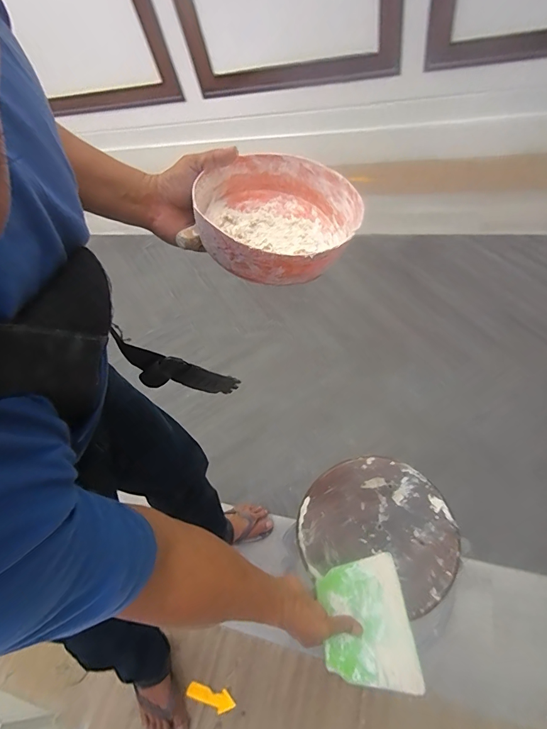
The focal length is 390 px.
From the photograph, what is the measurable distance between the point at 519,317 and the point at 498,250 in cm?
34.8

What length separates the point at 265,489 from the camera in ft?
3.97

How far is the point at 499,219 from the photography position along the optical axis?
1.61 metres

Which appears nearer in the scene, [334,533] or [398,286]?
[334,533]

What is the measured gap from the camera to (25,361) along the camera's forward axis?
22.2 cm

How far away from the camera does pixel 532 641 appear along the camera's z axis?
2.884 feet

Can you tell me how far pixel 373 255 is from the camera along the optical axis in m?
1.64

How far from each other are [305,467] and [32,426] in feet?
3.53

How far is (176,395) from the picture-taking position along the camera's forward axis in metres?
1.42

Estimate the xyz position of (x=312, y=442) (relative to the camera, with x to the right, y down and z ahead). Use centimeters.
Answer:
(12.7, 25.6, 126.9)

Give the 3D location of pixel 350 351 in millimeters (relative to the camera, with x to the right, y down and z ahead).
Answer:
(284, -46, 1427)

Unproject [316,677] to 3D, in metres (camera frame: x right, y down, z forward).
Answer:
(0.103, 0.749, 0.926)

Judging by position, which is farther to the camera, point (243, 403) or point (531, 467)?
point (243, 403)

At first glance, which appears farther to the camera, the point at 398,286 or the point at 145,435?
the point at 398,286

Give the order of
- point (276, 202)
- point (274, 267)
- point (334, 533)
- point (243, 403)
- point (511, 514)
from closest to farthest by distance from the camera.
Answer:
point (274, 267)
point (276, 202)
point (334, 533)
point (511, 514)
point (243, 403)

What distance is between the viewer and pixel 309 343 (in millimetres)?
1488

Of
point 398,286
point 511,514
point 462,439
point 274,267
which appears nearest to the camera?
point 274,267

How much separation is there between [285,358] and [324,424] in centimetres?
31.6

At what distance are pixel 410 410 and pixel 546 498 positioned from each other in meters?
0.42

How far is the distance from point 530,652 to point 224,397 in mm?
1071

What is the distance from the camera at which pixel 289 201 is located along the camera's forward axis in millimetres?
562

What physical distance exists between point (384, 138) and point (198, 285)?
125.0 centimetres

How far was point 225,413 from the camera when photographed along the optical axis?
4.549 feet
